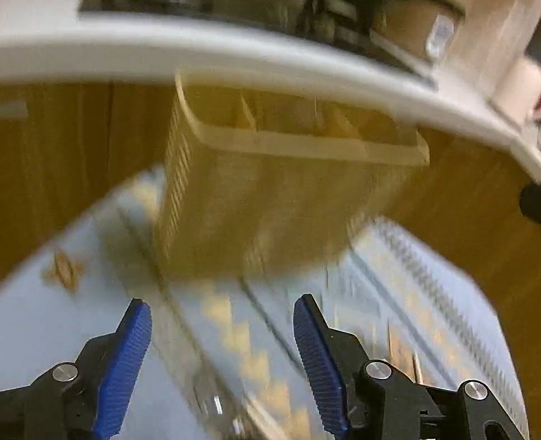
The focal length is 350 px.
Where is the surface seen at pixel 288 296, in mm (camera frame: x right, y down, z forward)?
(17, 68, 301)

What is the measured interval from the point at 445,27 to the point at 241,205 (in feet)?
3.372

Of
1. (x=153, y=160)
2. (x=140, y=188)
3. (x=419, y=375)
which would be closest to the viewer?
(x=419, y=375)

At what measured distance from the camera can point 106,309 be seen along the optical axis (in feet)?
0.763

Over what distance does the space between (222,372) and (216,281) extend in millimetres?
79

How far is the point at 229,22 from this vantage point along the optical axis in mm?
454

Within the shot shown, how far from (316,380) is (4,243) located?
1.924 ft

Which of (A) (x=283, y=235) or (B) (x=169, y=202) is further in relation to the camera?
(A) (x=283, y=235)

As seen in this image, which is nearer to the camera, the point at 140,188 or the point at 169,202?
the point at 169,202

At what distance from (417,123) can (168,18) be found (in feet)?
1.651

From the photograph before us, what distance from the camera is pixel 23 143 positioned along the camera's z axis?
13.81 inches

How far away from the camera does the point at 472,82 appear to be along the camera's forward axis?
1.222m

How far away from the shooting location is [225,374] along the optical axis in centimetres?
23.5

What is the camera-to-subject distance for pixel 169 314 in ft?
0.820

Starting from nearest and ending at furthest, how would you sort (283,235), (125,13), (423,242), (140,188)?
(283,235) → (140,188) → (125,13) → (423,242)

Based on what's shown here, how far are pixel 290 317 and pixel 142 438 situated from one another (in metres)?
0.156

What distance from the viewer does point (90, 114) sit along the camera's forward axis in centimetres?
37.0

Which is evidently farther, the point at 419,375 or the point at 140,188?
the point at 140,188

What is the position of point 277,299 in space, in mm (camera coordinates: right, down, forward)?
(7, 69, 294)

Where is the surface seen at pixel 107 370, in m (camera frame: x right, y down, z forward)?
(-0.041, 0.039, 0.075)

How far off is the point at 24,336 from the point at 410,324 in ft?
1.158

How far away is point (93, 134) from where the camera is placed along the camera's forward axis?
1.296 feet

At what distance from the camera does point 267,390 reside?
0.237m
